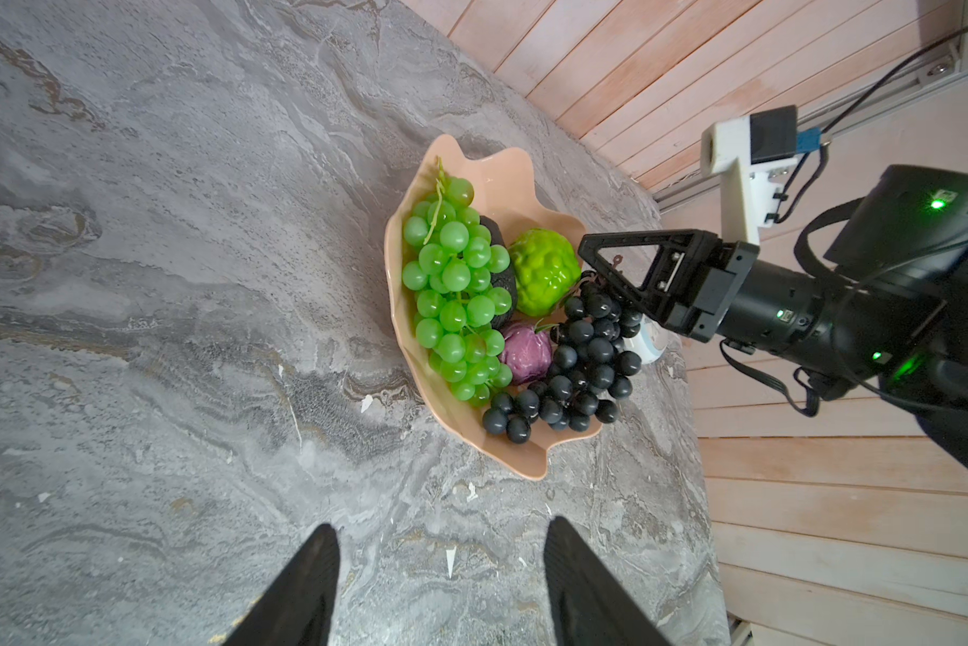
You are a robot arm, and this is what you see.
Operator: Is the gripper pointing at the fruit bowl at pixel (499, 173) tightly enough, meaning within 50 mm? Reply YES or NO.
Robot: NO.
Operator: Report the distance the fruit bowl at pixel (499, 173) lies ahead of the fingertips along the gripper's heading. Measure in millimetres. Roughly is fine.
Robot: 268 mm.
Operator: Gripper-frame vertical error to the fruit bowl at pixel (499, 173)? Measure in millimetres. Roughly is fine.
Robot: 61 mm up.
